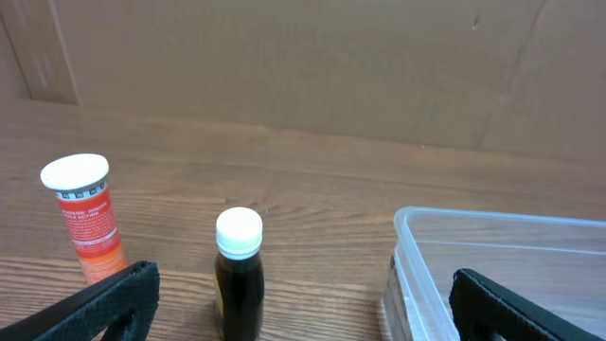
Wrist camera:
Does the container at x=540, y=254 lie closer than 40 centimeters to the tips of the claw?
Answer: Yes
Is the orange Redoxon tube at x=74, y=175 less than 10 centimeters from the gripper's fingertips?
Answer: No
